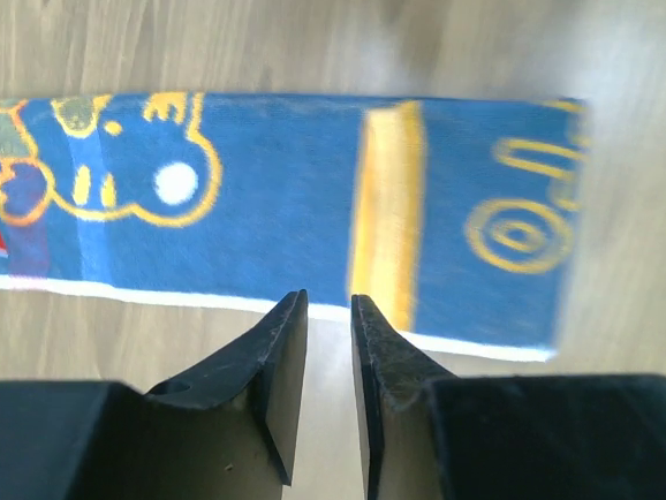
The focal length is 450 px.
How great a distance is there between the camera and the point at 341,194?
259 millimetres

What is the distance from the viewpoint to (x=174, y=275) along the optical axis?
0.951 ft

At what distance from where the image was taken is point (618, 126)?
0.231 m

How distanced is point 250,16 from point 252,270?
0.148 meters

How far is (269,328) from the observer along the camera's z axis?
0.111 m

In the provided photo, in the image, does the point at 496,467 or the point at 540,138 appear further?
the point at 540,138

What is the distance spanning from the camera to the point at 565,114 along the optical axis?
213 mm

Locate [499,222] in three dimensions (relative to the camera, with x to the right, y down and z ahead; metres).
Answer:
(0.086, -0.014, 0.229)

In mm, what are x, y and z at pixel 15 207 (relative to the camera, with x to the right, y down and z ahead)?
(-217, -29, 311)

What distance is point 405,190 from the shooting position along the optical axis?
0.769 feet

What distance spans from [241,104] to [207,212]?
6.8 cm

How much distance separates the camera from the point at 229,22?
0.264m

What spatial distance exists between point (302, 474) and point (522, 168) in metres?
0.234

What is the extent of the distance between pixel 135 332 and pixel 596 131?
0.307 meters

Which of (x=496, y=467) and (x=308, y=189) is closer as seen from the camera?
(x=496, y=467)

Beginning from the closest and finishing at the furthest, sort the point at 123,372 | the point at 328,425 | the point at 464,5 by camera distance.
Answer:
the point at 464,5, the point at 328,425, the point at 123,372

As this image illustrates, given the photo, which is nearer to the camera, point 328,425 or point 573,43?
point 573,43

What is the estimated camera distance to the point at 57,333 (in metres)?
0.321

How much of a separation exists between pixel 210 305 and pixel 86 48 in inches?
7.04

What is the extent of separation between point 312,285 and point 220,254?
0.201ft

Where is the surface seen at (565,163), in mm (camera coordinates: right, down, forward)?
(114, -43, 216)

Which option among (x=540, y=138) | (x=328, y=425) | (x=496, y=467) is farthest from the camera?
(x=328, y=425)

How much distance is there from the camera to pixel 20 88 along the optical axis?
0.299 metres
